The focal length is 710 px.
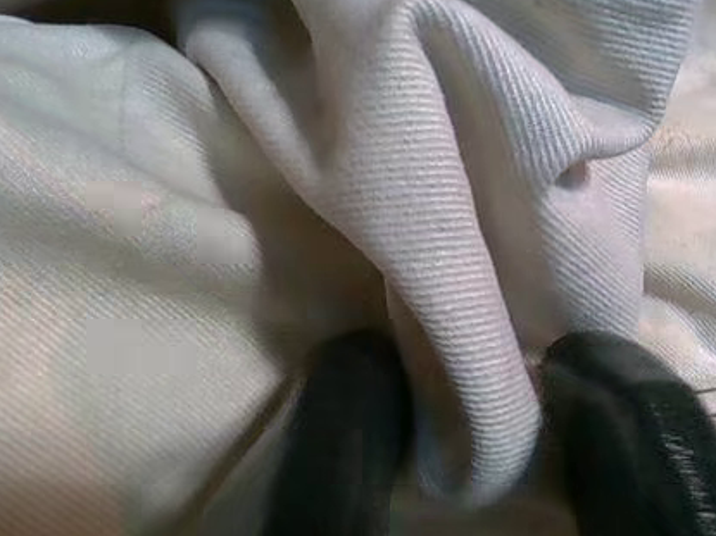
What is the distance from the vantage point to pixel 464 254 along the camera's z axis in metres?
0.08

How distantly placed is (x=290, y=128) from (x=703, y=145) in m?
0.10

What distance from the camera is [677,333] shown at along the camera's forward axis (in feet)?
0.43

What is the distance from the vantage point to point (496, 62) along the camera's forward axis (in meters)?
0.08

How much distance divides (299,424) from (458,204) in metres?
0.03

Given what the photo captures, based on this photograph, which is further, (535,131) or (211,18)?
(211,18)

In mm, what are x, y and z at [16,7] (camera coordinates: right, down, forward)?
(-51, -39, 112)

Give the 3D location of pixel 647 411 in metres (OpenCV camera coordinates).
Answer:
(0.030, 0.015, 0.071)

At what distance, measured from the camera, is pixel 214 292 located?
97 millimetres

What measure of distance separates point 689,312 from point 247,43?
0.09 meters

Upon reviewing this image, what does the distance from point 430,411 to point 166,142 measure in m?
0.05

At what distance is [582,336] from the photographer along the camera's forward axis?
0.09 meters

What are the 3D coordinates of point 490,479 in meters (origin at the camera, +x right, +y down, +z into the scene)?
(0.017, 0.027, 0.087)

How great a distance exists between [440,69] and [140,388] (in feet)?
0.17

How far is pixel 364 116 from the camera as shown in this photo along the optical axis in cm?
8.2

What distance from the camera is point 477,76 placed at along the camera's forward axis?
7.9 cm

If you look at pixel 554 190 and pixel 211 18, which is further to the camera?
pixel 211 18

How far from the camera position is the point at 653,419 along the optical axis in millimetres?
69

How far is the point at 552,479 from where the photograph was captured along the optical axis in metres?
0.09

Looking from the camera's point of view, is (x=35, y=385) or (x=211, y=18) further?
(x=211, y=18)
